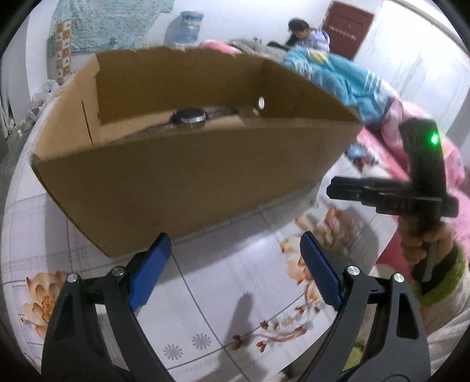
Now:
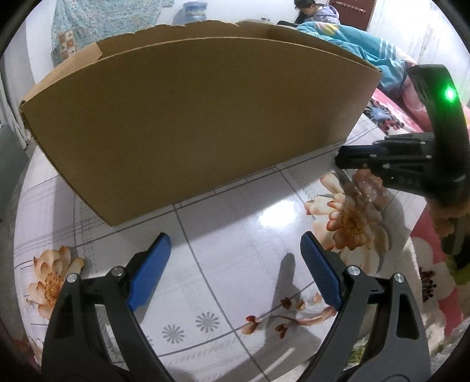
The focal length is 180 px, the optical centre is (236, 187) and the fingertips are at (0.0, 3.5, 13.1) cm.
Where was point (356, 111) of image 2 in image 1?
[332, 157]
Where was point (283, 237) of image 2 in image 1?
[263, 271]
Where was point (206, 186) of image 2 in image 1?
[196, 226]
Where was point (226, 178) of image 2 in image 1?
[214, 219]
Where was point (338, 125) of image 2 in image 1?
[315, 170]
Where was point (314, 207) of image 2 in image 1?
[289, 245]
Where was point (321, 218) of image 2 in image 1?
[294, 255]
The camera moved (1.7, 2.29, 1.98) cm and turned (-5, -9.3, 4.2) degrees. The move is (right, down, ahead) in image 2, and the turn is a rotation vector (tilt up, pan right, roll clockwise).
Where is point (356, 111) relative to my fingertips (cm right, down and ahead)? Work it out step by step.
In image 1: (332, 157)
Lens distortion: too large to triangulate
Depth by eye ≈ 16.1 cm
Right of the camera ≈ 13.8 cm
Down from the camera ≈ -8.7 cm
Offset = (right, down, depth) - fingertips = (13.8, -8.7, 16.1) - (0.0, 3.5, 13.1) = (13.8, -12.2, 3.0) cm
Is that point where the fingertips would close? no
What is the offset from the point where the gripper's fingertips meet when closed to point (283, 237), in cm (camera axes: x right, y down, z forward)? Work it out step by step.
In image 1: (263, 271)
Lens distortion: too large to triangulate
Depth by eye ≈ 13.0 cm
Right of the camera ≈ 3.6 cm
Down from the camera ≈ 3.8 cm
Offset = (right, down, depth) - fingertips = (3.6, 3.8, 13.0) - (0.0, 3.5, 13.1) = (3.6, 0.3, -0.1) cm
Is that point where the fingertips would close? maybe
